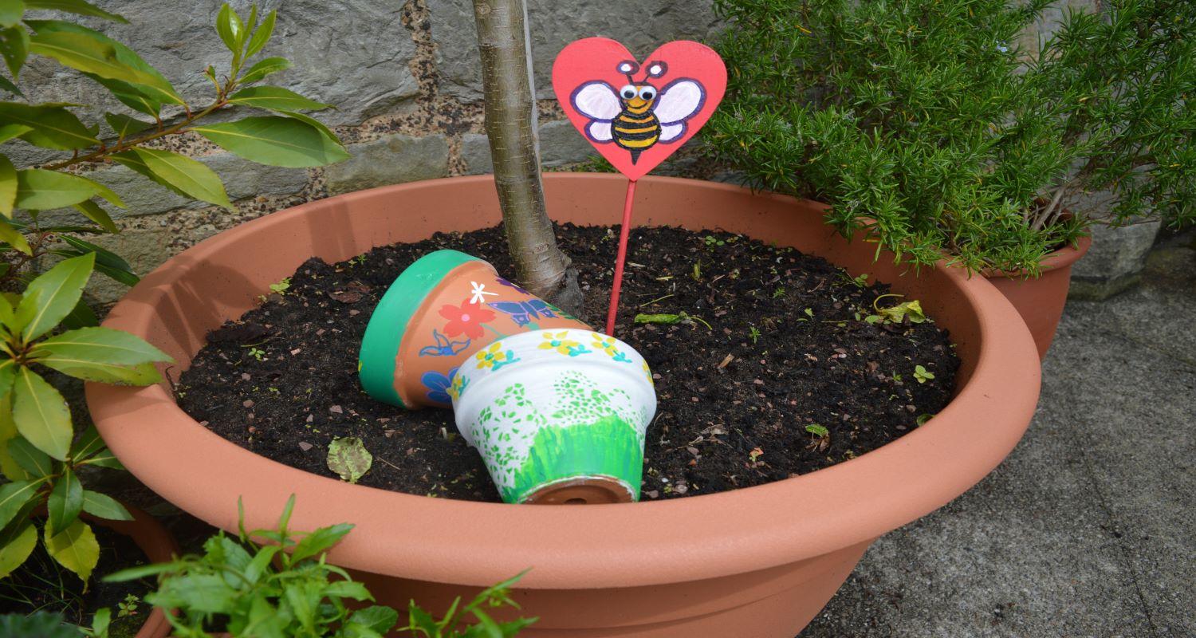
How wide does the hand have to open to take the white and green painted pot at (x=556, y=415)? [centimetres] 10.4 centimetres
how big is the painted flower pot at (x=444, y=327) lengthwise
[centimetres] 11.0 centimetres
